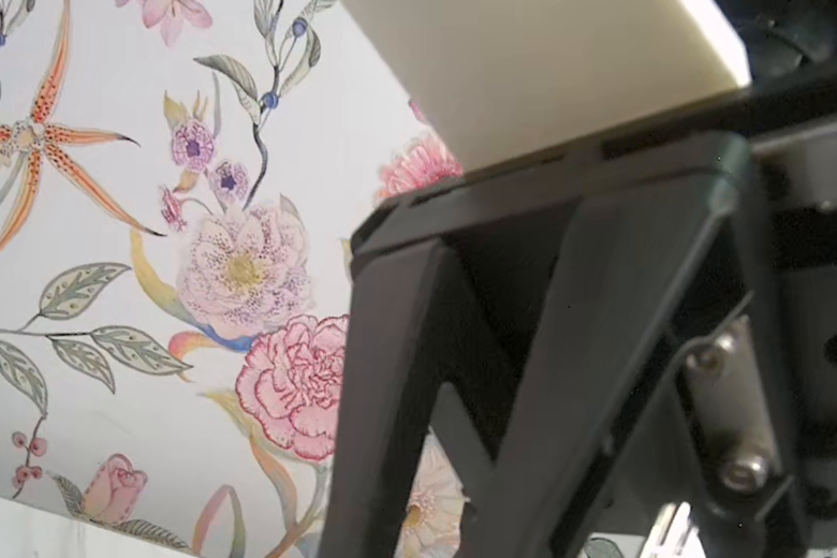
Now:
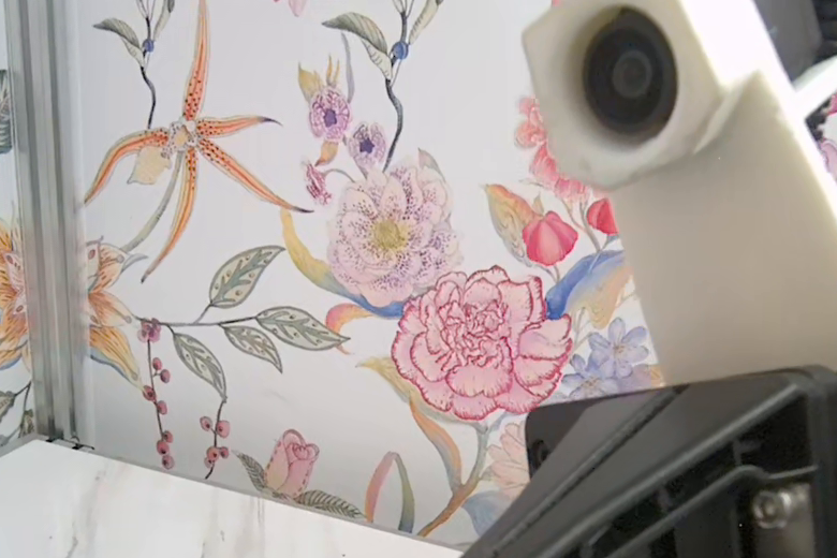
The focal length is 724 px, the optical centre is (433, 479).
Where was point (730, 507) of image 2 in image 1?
moved
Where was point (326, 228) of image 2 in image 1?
[179, 254]
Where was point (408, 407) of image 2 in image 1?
[247, 441]
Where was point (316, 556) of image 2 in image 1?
out of view
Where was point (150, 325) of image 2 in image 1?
out of view
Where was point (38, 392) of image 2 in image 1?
out of view
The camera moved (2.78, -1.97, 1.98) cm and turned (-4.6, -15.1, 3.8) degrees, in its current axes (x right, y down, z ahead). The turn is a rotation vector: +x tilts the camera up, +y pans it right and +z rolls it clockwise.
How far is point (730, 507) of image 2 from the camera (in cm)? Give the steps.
Same point in image 1: it moved, so can't triangulate
Depth by eye: about 11.9 cm
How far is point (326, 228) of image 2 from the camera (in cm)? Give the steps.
Same point in image 1: (179, 254)
Lens distortion: small, but non-square pixels can throw off triangulation
Depth by eye: about 63.6 cm
